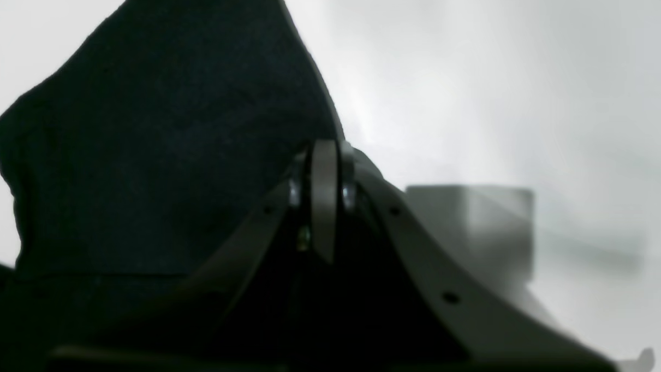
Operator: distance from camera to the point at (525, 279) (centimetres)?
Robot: It's about 10.4 cm away.
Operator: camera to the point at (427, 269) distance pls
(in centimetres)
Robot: Close to 6.4 cm.
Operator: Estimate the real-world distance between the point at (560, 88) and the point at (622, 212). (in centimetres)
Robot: About 4.5 cm, straight-line.
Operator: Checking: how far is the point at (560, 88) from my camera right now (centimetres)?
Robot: Roughly 9.9 cm from the viewpoint.
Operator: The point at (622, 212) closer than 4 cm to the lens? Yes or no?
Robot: no
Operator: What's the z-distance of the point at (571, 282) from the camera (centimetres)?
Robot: The depth is 10.0 cm.
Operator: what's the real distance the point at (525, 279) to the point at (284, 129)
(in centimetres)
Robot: About 10.6 cm apart.
